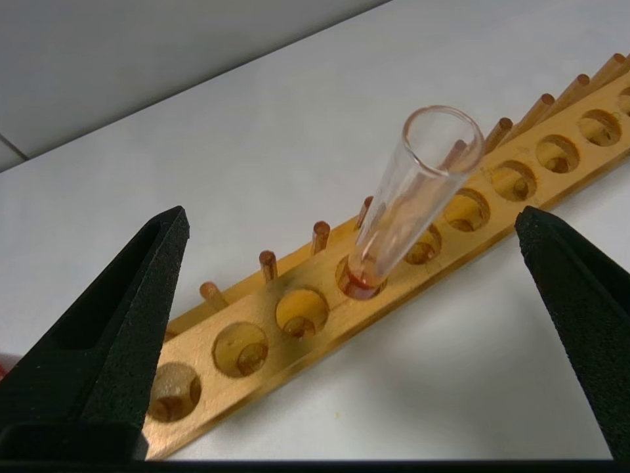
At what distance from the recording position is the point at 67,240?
27.5 centimetres

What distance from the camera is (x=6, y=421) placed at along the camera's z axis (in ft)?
0.207

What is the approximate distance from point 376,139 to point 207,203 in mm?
128

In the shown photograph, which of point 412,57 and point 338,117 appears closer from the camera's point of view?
point 338,117

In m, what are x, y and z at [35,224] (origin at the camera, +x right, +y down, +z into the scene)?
(-0.184, -0.008, 0.279)

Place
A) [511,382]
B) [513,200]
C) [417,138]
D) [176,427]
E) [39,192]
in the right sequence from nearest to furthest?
[417,138], [176,427], [513,200], [511,382], [39,192]

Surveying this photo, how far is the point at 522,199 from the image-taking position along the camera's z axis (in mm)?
206

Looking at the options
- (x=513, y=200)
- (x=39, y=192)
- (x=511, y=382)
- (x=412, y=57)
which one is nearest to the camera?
(x=513, y=200)

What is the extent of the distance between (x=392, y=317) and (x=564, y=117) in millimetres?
145

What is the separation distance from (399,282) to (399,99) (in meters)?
0.189

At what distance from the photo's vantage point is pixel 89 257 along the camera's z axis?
27.2 cm

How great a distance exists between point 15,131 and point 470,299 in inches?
12.29

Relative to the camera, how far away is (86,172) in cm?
29.3

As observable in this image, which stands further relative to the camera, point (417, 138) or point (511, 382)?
point (511, 382)

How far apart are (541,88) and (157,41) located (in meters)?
0.285

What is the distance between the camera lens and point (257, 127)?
30.9 centimetres

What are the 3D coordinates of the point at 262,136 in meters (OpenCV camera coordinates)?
(-0.038, -0.072, 0.306)

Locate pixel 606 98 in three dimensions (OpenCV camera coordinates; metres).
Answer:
(0.154, -0.073, 0.219)

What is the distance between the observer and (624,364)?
0.079 m

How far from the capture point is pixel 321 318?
0.602 ft

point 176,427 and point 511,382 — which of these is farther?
point 511,382

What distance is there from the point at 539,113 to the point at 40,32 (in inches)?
11.12

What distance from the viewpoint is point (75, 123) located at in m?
0.293
